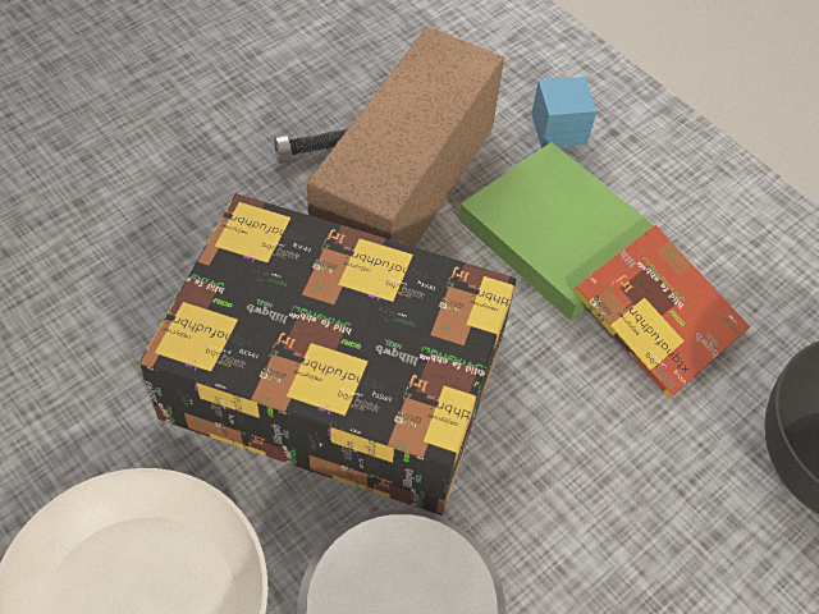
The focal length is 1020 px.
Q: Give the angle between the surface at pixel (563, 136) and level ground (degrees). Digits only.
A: 90
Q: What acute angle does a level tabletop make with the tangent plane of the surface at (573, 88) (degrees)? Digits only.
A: 0
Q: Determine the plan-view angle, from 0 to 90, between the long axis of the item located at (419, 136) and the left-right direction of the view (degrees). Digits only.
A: 62
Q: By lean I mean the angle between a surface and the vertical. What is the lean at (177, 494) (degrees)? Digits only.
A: 35
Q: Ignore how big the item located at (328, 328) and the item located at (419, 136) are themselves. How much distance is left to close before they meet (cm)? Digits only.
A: 0.9
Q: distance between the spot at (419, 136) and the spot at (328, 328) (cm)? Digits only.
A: 12.2
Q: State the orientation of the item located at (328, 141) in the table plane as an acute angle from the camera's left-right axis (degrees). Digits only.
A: 16
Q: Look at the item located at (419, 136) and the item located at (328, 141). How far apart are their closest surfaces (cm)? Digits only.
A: 0.7
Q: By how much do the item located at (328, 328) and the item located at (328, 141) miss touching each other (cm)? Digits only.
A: 6.5
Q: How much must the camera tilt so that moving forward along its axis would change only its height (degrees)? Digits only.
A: 33
